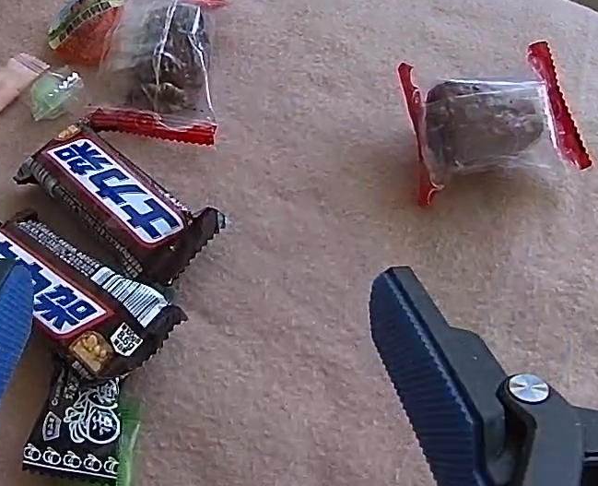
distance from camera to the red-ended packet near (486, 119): 196 mm
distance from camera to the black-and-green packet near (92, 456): 149 mm
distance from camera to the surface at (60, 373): 162 mm
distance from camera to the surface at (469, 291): 198 mm
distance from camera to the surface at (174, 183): 210 mm
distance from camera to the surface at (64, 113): 215 mm
